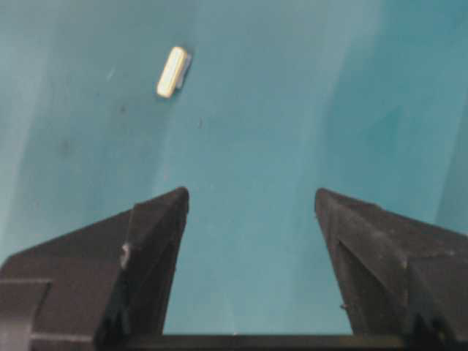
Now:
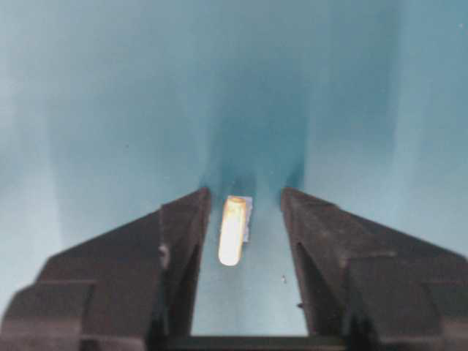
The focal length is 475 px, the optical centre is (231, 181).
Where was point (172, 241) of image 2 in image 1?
on the gripper
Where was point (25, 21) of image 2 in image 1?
out of view
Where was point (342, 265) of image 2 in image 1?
on the gripper
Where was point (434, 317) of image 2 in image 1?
on the gripper
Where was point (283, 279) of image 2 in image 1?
[198, 125]
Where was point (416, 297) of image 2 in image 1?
on the gripper
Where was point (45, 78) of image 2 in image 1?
out of view
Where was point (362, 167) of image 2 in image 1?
[267, 56]
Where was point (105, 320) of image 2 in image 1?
on the gripper
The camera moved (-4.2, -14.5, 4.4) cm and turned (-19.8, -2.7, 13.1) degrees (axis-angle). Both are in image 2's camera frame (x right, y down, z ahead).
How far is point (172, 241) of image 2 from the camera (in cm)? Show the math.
In image 1: it moves with the camera, so can't triangulate
Estimated depth ≈ 10.7 cm
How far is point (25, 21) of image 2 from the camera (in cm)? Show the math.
In image 1: out of view, so can't triangulate
Estimated depth ≈ 14.9 cm
